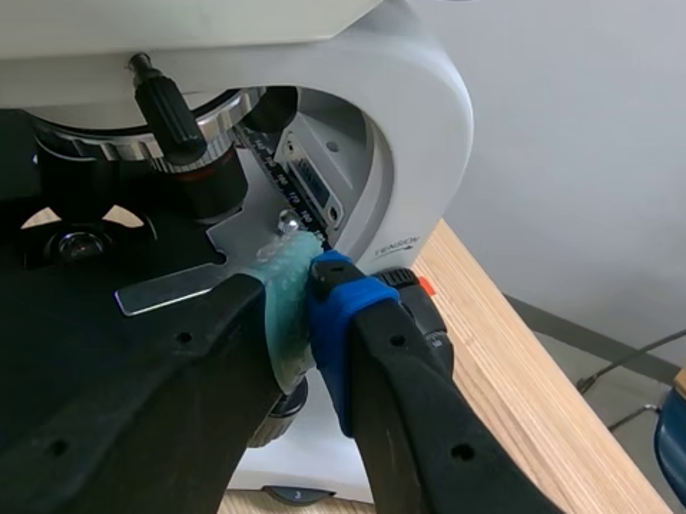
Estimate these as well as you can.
Input: depth of the round metal-and-black revolving nosepiece at (109, 139)
Options: 14.2 cm | 24.5 cm
Output: 14.2 cm
Input: Which object lies further away from the lens, the thin silver stage clip at (174, 291) or point (433, 434)?
Options: point (433, 434) | the thin silver stage clip at (174, 291)
Output: the thin silver stage clip at (174, 291)
Input: how far the thin silver stage clip at (174, 291) from point (10, 163)
Options: 4.5 cm | 1.7 cm | 2.8 cm | 7.2 cm
Output: 7.2 cm
Input: Which one's further back, point (10, 163) or point (586, 100)?
Options: point (10, 163) | point (586, 100)
Output: point (586, 100)
Input: What's the difference between how far point (534, 149) is and how far point (454, 408) is from the camera?
Options: 13.4 cm | 103.0 cm | 52.2 cm | 26.4 cm
Output: 103.0 cm
Input: Depth to point (569, 321), please.
Options: 148.0 cm | 42.4 cm | 276.4 cm | 79.2 cm
Output: 148.0 cm
